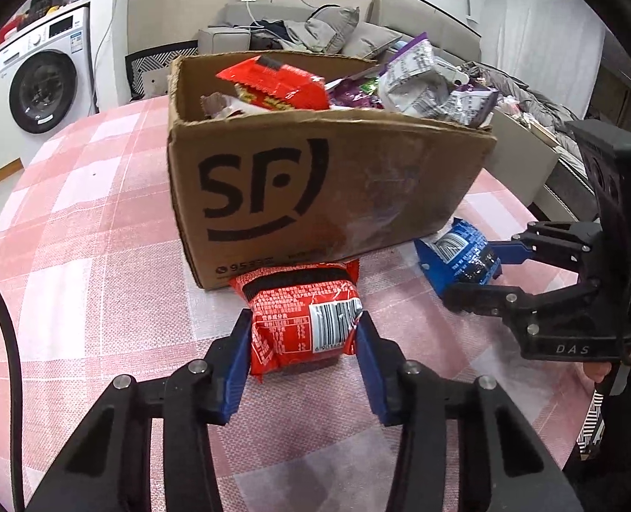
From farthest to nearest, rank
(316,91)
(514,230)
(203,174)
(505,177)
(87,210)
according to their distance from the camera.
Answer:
(505,177) → (514,230) → (87,210) → (316,91) → (203,174)

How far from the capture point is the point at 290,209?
15.0 centimetres

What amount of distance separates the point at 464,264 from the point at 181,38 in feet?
9.400

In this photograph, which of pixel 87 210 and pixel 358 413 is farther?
pixel 87 210

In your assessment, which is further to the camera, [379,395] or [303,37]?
[303,37]

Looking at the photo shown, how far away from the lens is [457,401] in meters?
0.067

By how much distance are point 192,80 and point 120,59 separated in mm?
2198

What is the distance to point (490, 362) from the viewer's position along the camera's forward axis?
7.74 inches

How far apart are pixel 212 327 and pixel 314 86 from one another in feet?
0.581

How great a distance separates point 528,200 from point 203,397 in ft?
5.929

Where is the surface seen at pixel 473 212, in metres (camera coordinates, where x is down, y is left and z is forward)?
(-0.062, -0.233, 0.334)

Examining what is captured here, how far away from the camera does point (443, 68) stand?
0.912 meters

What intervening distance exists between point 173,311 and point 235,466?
118 millimetres

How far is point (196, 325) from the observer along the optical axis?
0.168m

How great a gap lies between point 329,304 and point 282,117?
8.8 centimetres

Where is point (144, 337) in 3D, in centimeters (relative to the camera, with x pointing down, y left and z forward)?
(5.9, 12.0, 15.2)

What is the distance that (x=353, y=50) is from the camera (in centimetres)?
181.1

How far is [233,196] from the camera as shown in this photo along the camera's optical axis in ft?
0.408

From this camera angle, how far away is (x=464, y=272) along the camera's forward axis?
0.199 m

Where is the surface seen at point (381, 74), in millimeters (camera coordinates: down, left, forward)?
(-174, -66, 205)

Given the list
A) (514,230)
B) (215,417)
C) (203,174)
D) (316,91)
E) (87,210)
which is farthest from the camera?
(514,230)

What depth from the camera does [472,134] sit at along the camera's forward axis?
159 mm

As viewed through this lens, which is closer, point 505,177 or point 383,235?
point 383,235
